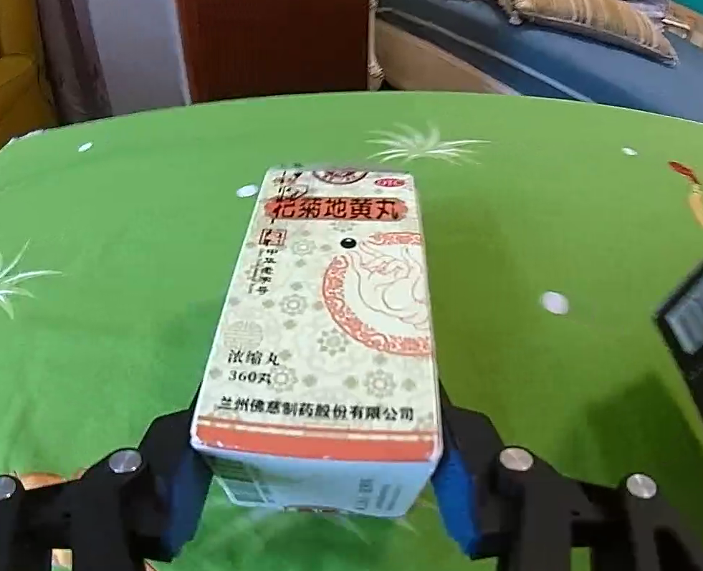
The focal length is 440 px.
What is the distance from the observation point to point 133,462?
2.89 inches

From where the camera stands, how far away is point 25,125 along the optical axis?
80.8 centimetres

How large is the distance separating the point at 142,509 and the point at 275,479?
0.033 meters

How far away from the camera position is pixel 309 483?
93 mm

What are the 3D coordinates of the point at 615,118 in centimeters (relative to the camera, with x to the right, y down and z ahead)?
(22.8, -13.9, 30.9)

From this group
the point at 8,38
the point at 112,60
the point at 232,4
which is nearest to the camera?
the point at 232,4

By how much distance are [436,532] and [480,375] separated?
0.194ft

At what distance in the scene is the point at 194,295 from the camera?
0.174m

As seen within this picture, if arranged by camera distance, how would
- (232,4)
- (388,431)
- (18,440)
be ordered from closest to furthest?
(388,431) < (18,440) < (232,4)

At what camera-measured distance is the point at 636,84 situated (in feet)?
2.549

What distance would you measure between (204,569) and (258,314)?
0.258ft

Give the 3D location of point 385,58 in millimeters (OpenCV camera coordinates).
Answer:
(145, -880, 1555)

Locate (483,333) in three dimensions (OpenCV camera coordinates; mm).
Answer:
(51, 19, 164)

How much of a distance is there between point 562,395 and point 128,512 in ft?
0.467

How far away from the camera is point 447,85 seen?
1.328 m

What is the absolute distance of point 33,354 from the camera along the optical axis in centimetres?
14.9

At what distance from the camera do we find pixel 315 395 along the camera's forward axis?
3.56 inches

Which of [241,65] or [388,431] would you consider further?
[241,65]

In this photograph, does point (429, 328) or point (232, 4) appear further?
point (232, 4)

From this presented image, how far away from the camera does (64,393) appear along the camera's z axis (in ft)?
0.455

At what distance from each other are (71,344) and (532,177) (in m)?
0.252

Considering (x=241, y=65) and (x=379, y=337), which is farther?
(x=241, y=65)

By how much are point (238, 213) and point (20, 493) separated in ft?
0.550
